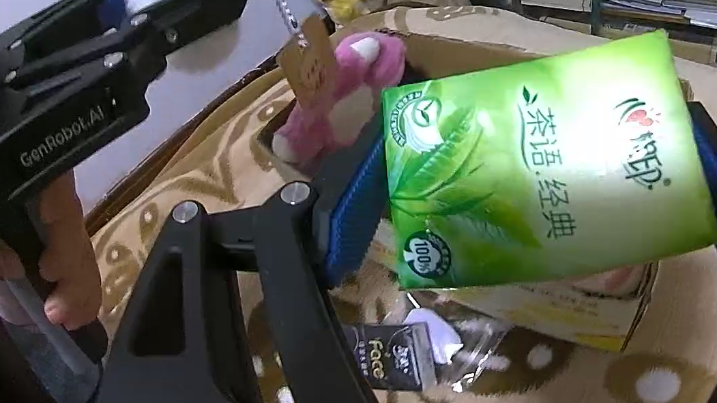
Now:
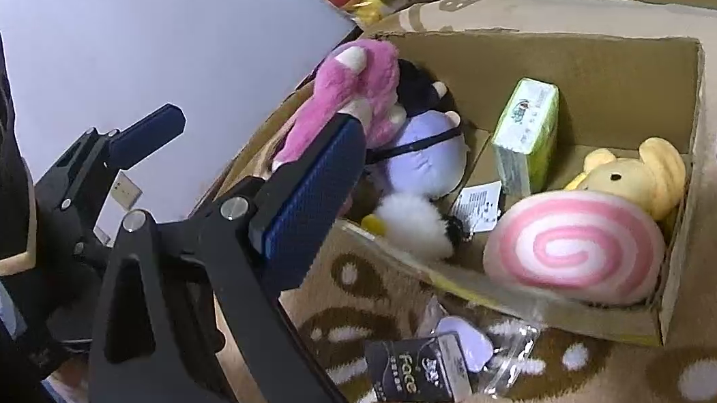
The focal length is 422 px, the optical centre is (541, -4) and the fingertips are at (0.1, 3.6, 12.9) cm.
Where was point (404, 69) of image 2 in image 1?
[406, 68]
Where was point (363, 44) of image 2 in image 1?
[376, 37]
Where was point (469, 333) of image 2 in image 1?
[439, 326]
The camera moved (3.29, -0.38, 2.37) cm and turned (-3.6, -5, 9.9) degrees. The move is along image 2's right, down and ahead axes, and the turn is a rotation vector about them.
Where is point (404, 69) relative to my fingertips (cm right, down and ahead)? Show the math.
In image 1: (406, 68)
Lens distortion: small
With the camera's turn undone = (406, 68) rotated by (3.6, 5, -9.9) degrees = (458, 58)
Parallax in x = 458 - 404 = 54 px
Pixels from centre = 458 - 541 = -83 px
Depth = (focal length * move right - pixels from centre * move ahead) / parallax = (422 * 3.29 - (-83) * 2.37) / 54 = (1388.38 - (-196.71)) / 54 = 1585.09 / 54 = 29.4 cm
Right of the camera: about -10.1 cm
Down from the camera: about 5.4 cm
From the fingertips = (right, down, depth) - fingertips = (-10.1, 5.4, 29.4) - (0.1, 3.6, 12.9) = (-10.2, 1.8, 16.5) cm
Between the fingers? no
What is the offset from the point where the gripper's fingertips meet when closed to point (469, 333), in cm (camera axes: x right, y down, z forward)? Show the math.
In image 1: (439, 326)
Lens distortion: too large to triangulate
Estimated depth: about 19.3 cm
Right of the camera: about -4.4 cm
Down from the camera: about 20.5 cm
From the fingertips = (right, down, depth) - fingertips = (-4.4, 20.5, 19.3) - (0.1, 3.6, 12.9) = (-4.5, 16.9, 6.4) cm
Between the fingers? no
